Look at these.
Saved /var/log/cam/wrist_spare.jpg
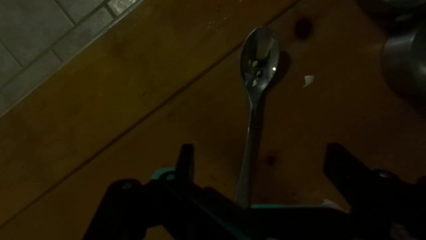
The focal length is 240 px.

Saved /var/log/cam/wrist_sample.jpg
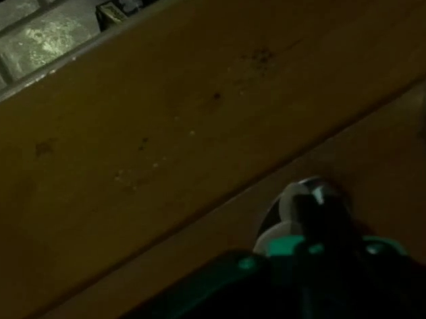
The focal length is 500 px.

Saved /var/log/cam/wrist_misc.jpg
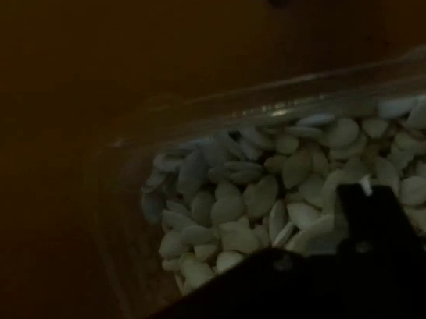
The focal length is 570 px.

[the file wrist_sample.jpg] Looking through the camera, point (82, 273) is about 19.6 cm away.
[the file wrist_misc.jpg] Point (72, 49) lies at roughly 28.5 cm from the camera.
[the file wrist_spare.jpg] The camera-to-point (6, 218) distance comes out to 25.0 cm.
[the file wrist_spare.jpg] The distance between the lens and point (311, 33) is 21.4 cm.
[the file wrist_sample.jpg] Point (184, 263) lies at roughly 19.6 cm from the camera.
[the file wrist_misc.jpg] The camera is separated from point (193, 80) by 27.9 cm.
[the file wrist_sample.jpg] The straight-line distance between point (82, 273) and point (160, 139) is 6.1 cm.
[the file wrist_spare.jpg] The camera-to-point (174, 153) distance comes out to 23.3 cm.
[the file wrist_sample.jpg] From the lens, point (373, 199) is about 20.0 cm away.
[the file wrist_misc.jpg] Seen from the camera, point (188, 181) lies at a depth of 24.6 cm.
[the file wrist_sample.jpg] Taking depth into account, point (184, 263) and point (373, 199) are 8.1 cm apart.
